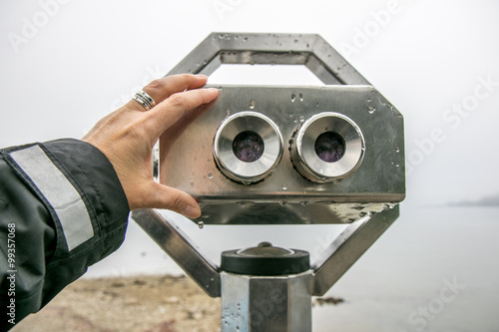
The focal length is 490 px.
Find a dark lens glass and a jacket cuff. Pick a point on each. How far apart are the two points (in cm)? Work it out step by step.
Dark lens glass: pixel (248, 147), depth ≈ 61.1 cm
Jacket cuff: pixel (76, 196), depth ≈ 52.9 cm
Gap in the image plane ≈ 19.5 cm
Depth gap = 61.1 - 52.9 = 8.2 cm
Total distance = sqrt(gap in the image plane^2 + depth gap^2) = sqrt(19.5^2 + 8.2^2) = 21.2 cm
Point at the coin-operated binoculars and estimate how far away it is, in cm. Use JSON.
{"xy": [279, 176], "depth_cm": 61.4}
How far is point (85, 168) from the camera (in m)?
0.546
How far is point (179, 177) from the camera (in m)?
0.620
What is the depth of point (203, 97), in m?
0.616
